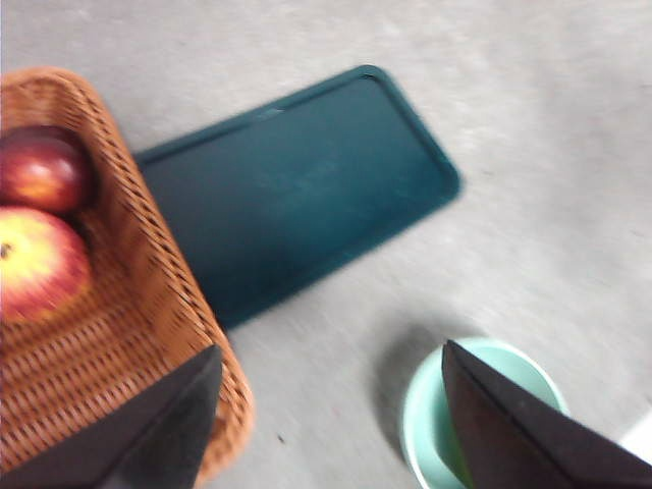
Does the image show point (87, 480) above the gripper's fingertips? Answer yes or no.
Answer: No.
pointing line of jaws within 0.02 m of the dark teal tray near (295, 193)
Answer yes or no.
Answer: No.
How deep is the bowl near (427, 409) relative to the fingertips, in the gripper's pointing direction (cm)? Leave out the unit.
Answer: 18.6
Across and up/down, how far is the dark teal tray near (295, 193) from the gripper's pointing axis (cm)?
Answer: 3.4 left, 2.6 down
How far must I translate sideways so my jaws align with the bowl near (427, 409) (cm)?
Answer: 7.1 right
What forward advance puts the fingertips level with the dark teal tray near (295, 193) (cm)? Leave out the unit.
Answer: 28.2
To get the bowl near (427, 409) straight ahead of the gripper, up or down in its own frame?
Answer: down
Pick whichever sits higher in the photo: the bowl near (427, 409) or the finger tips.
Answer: The finger tips.
